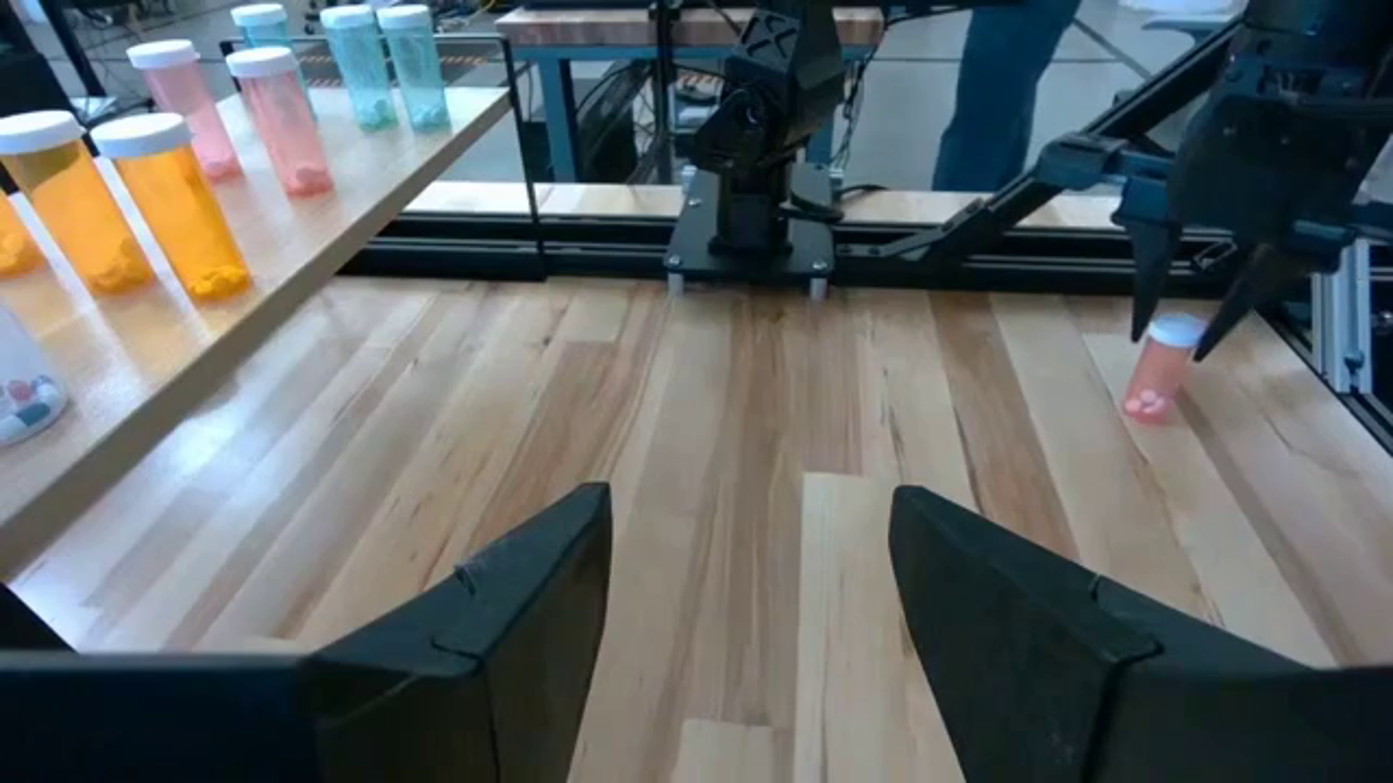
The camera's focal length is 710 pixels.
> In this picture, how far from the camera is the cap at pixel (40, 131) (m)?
0.239m.
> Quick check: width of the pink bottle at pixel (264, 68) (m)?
I'd put it at 0.025m.
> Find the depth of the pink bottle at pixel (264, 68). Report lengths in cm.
Somewhere near 31.1cm.
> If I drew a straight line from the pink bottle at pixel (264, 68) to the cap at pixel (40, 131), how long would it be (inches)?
3.8in or so.
